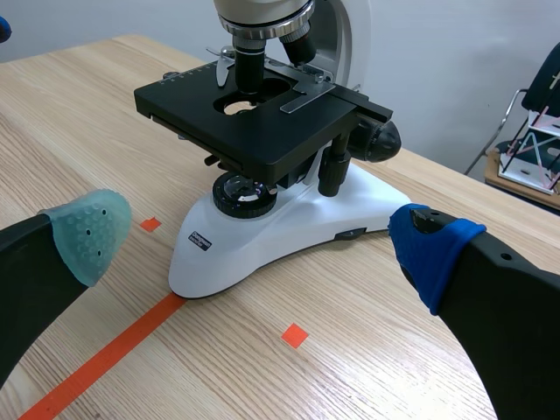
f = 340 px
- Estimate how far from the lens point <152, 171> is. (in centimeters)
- approx. 48.0 centimeters
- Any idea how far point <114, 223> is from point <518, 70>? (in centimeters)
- approx. 147.4 centimeters
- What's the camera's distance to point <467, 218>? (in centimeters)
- approx. 47.7 centimeters
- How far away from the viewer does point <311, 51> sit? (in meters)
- approx. 0.255 meters
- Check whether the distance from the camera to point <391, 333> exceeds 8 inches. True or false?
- true
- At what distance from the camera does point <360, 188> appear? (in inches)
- approx. 15.8 inches
